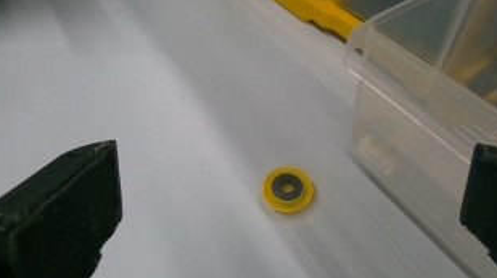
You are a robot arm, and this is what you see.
The distance between the lens and the yellow disc near 287,183 is 8 inches.
The yellow disc near 287,183 has a width of 1 inch.
